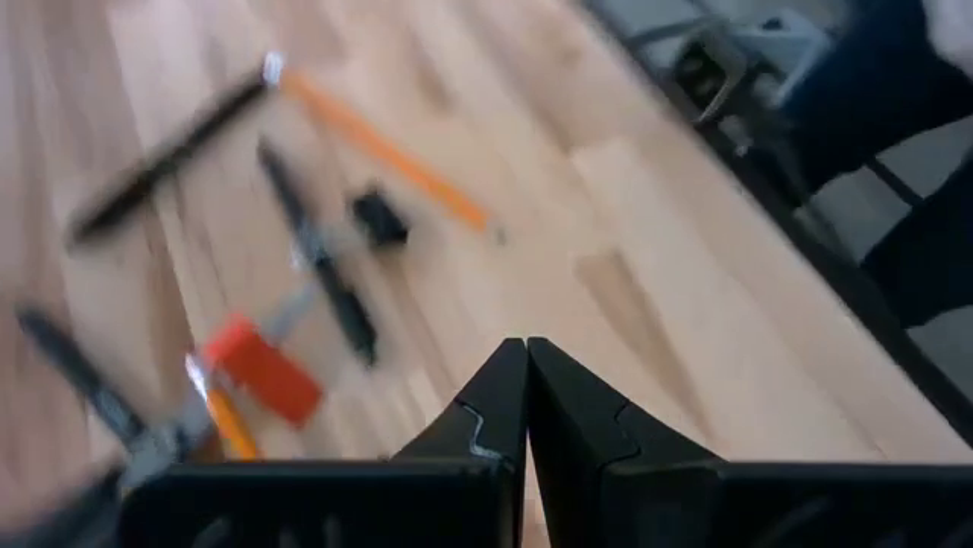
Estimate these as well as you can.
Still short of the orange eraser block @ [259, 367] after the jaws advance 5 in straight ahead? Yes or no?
no
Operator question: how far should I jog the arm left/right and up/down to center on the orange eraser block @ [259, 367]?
left: 4.1 in and down: 1.8 in
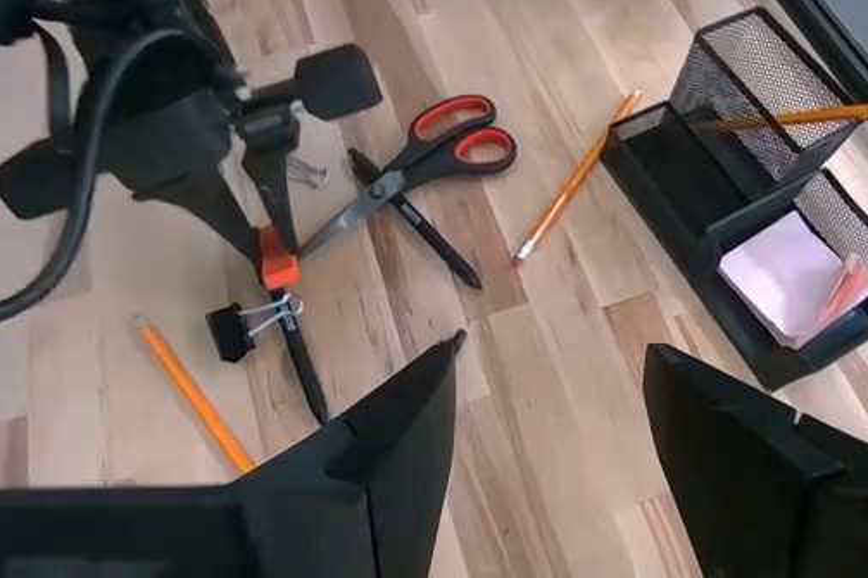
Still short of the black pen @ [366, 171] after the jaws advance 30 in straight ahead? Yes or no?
no
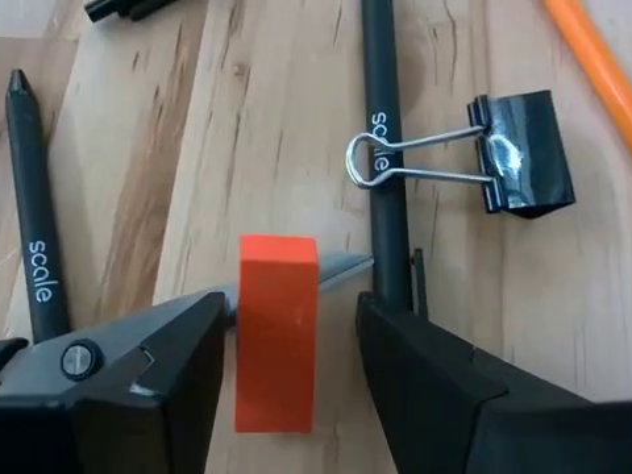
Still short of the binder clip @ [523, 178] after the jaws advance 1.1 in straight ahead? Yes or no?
no
